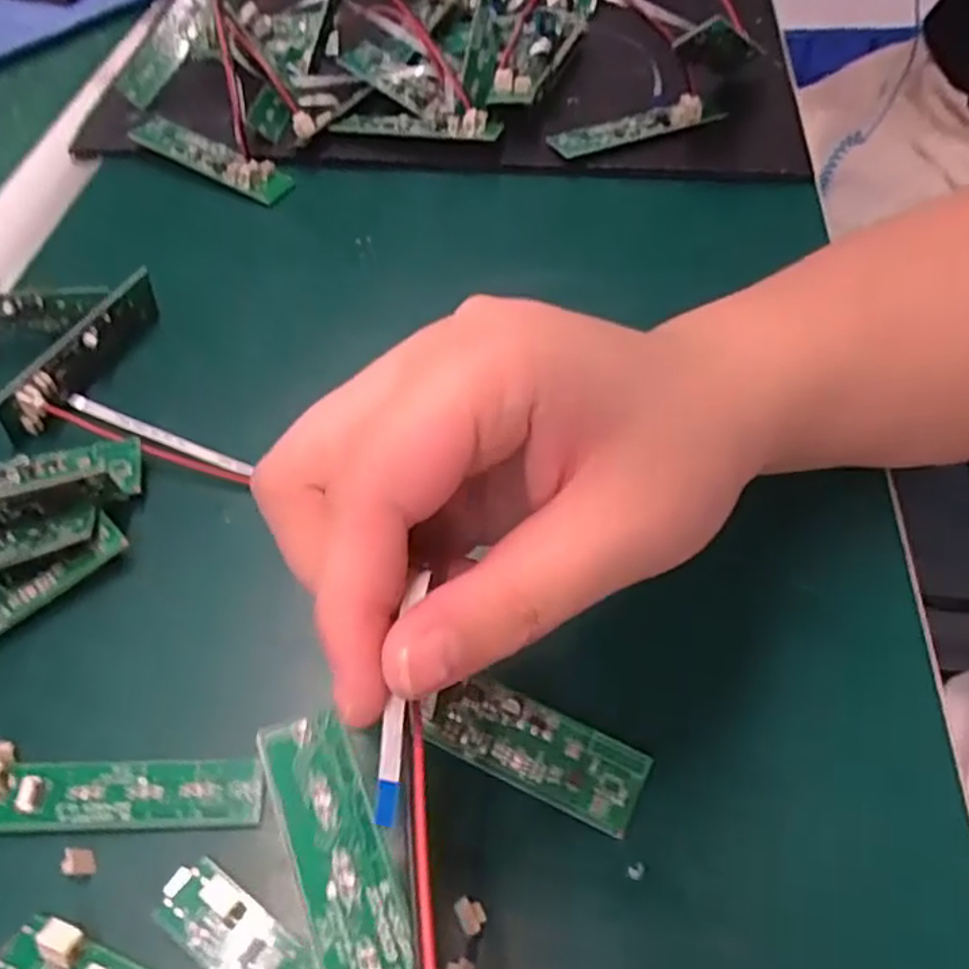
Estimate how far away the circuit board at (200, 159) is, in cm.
39.4
